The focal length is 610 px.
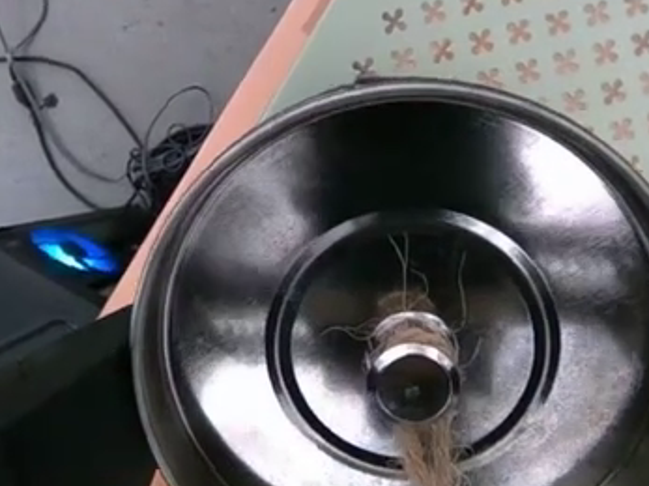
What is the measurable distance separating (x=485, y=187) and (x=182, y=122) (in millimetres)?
1072

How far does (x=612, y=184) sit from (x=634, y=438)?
40mm

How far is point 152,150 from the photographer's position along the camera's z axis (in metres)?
1.096

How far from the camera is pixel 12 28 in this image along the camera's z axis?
1098mm

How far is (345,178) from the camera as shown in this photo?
89mm

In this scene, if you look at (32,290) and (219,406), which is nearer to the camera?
(219,406)

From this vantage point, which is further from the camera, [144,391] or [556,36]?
[556,36]

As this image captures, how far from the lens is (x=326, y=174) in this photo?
0.291 ft

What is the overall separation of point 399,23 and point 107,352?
0.121 metres

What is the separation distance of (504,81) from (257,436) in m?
0.116

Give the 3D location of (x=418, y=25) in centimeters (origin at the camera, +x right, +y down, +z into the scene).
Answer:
(2.6, -6.0, 16.2)

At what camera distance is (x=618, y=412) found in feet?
0.301

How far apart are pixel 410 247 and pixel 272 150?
0.025 meters

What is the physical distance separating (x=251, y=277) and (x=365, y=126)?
0.028 meters

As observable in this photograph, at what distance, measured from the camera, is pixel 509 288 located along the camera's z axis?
0.090m

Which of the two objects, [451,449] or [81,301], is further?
[81,301]

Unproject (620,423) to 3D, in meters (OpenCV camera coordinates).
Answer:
(0.046, 0.028, 0.092)

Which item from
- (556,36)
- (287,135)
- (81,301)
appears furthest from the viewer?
(81,301)

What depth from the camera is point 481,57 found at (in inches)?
6.38

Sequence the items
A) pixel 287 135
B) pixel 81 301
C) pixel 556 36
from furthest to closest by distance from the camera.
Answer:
pixel 81 301, pixel 556 36, pixel 287 135

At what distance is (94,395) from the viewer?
0.076m

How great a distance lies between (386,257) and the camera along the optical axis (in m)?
0.091

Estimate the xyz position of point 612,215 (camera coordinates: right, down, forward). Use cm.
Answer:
(4.2, -0.4, 8.6)
